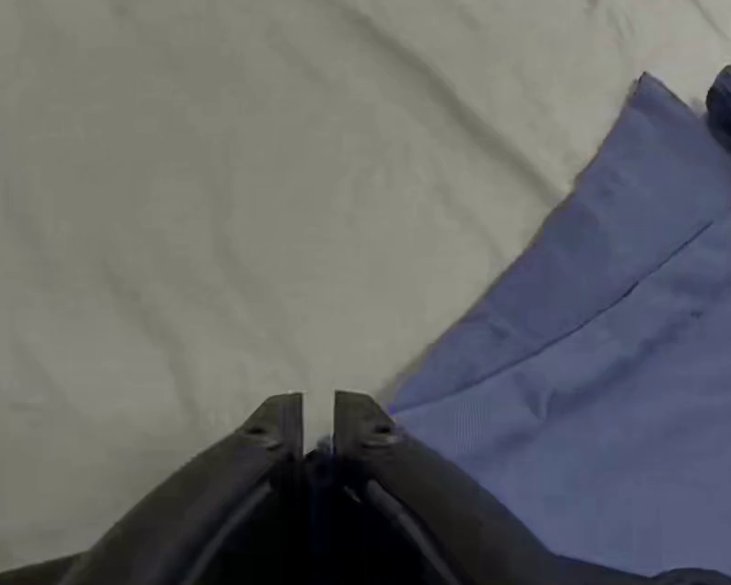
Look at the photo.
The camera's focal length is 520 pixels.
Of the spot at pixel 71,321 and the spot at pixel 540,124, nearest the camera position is the spot at pixel 71,321.
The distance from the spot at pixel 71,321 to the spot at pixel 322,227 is 0.118 m.
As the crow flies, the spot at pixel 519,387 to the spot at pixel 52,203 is 0.224 m.
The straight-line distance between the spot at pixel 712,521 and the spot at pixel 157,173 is 0.322 m.
